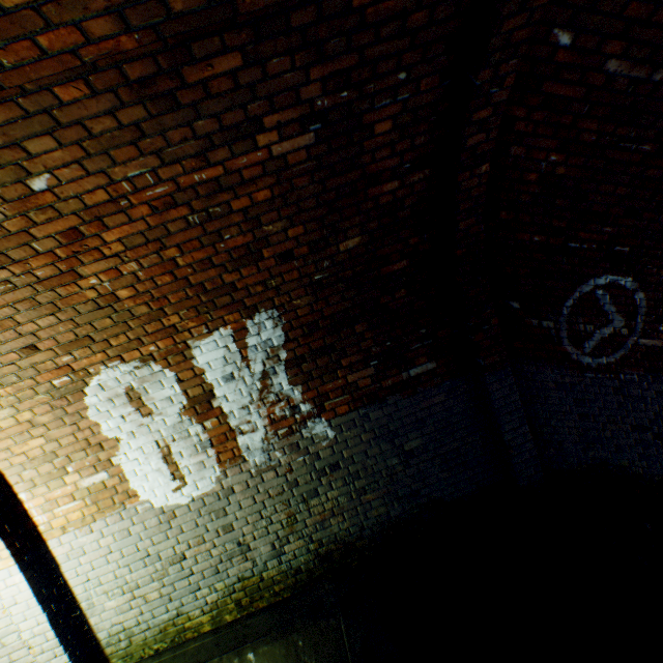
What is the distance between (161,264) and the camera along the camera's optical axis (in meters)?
2.52

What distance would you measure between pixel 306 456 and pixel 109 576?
7.59 feet

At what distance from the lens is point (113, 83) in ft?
4.98

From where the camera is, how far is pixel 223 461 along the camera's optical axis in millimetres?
3352

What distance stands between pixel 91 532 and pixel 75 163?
3422mm

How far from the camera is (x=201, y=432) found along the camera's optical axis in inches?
129

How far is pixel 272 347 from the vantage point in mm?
3197

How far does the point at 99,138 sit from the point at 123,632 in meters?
4.54

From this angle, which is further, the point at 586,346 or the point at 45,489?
the point at 586,346

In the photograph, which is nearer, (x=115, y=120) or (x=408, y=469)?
(x=115, y=120)

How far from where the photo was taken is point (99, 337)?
9.09 feet

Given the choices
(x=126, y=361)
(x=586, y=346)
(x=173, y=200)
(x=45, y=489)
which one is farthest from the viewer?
(x=586, y=346)

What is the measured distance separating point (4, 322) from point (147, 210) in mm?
1444

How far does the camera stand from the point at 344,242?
287 cm

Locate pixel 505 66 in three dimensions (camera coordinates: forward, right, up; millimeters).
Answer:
(1971, 1032, 1573)

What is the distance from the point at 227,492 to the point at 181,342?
163 centimetres

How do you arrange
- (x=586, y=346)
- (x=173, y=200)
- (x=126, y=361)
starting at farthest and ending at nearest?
(x=586, y=346)
(x=126, y=361)
(x=173, y=200)

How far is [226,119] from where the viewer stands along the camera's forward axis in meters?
1.87

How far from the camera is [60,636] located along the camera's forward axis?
317 cm

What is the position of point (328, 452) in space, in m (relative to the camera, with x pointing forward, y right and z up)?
(3.46, -0.03, -1.26)

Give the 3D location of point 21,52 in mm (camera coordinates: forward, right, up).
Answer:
(1171, -1096, 986)

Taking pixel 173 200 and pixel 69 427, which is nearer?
pixel 173 200

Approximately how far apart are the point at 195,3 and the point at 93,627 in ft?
16.8
